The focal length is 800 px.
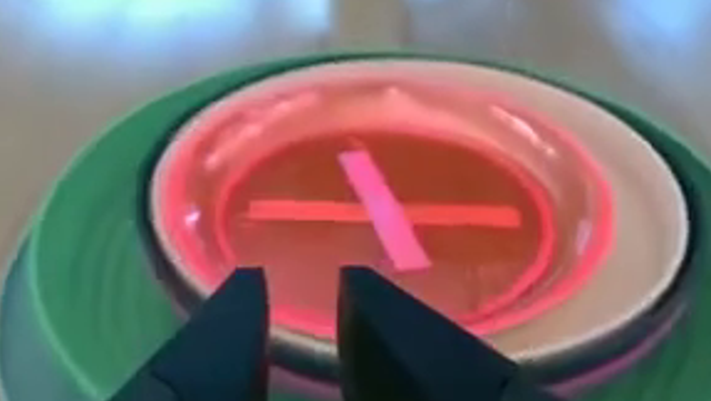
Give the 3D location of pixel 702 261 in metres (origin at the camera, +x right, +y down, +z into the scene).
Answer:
(0.108, 0.019, 0.276)

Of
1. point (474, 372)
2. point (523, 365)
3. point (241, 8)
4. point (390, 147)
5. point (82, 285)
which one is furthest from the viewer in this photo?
point (241, 8)

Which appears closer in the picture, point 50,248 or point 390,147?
point 50,248

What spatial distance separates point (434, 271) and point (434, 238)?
1.9cm

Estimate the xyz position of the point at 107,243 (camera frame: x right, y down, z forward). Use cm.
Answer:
(-9.1, 1.6, 28.6)

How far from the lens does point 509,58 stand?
50.4cm

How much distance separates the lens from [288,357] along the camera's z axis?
238 mm

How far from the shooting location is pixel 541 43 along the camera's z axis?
519 millimetres

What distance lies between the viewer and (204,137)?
32.0 centimetres

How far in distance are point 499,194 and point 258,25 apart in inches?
10.93

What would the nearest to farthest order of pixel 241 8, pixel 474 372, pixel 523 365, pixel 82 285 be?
pixel 474 372 < pixel 523 365 < pixel 82 285 < pixel 241 8

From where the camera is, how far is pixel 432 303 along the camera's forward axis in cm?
26.8

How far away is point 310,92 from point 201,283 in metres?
0.119

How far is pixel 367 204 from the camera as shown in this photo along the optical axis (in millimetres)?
316

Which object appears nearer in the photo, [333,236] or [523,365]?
[523,365]

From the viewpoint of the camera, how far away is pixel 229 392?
0.230 ft

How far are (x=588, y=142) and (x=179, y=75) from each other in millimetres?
262

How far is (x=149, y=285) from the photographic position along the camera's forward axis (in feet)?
0.879

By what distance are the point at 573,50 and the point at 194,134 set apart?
27.9 centimetres

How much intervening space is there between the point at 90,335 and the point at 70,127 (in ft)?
0.742

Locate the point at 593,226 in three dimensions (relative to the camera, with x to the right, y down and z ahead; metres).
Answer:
(0.079, 0.008, 0.291)

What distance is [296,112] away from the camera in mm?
344

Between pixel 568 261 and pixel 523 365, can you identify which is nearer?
pixel 523 365
